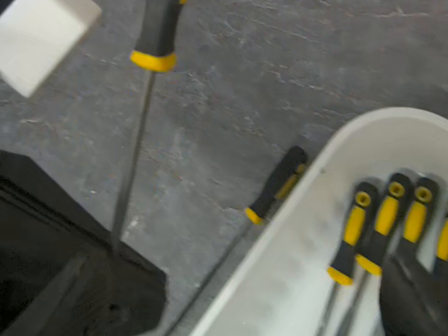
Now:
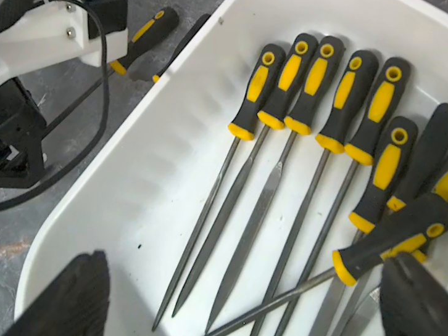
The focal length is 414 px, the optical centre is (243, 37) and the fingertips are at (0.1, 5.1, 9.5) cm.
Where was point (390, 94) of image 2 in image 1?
out of view
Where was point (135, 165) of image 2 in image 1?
[240, 312]
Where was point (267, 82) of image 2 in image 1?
[364, 225]
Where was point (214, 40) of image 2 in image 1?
[315, 188]
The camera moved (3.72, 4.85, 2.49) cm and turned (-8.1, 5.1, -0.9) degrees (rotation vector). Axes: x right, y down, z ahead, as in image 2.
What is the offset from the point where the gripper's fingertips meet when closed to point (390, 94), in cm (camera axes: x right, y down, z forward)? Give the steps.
In image 1: out of view, so can't triangulate
Estimated depth ≈ 23.6 cm
Right of the camera ≈ 8.4 cm
Down from the camera ≈ 3.0 cm
From the fingertips = (right, down, depth) − fingertips = (8.4, 3.0, 23.6) − (0.1, 5.1, 9.5) = (8.3, -2.1, 14.1) cm
Between the fingers? no
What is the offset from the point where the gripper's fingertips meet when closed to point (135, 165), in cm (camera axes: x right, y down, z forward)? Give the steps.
In image 1: (240, 312)
Lens distortion: small, but non-square pixels can throw off triangulation
Estimated depth ≈ 23.9 cm
Right of the camera ≈ -6.2 cm
Down from the camera ≈ 6.9 cm
From the fingertips = (right, down, depth) − fingertips = (-6.2, 6.9, 23.9) − (0.1, 5.1, 9.5) = (-6.3, 1.8, 14.4) cm
Between the fingers? no
